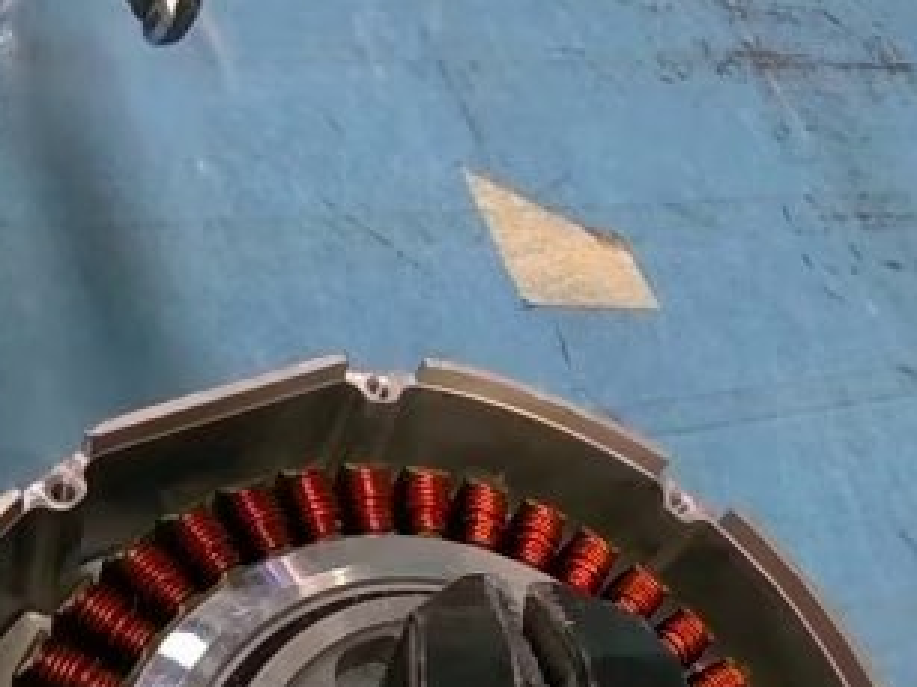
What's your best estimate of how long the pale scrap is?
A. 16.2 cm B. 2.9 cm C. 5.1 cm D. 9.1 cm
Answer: B
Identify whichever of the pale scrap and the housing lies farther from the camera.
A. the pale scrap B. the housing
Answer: A
